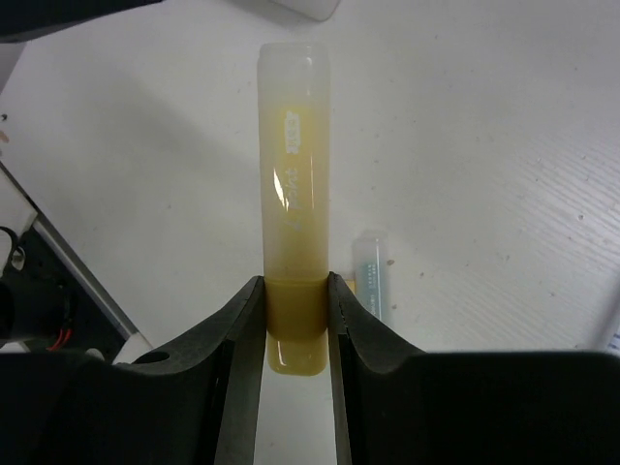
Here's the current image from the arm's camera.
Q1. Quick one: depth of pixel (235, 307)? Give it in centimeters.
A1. Approximately 10.6 centimeters.

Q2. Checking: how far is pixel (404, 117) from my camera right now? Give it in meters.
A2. It's about 0.290 meters away.

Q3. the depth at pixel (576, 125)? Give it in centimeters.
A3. Roughly 24.6 centimeters.

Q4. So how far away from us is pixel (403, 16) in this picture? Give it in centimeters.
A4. Its depth is about 29.6 centimeters.

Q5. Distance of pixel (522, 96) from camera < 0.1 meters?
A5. no

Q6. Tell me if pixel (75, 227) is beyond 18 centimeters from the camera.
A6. yes

